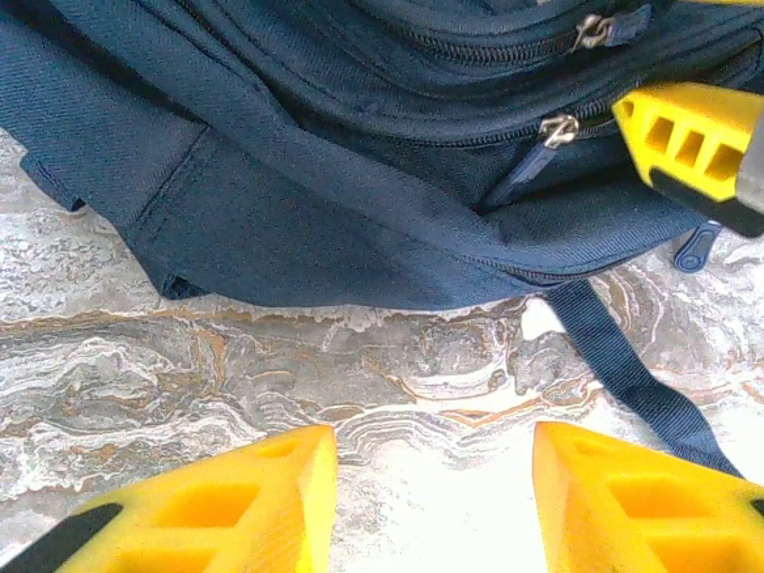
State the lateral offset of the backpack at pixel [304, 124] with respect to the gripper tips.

It comes to 4.0 centimeters to the left.

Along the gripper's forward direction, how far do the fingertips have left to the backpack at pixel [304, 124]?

10.0 centimeters or so.

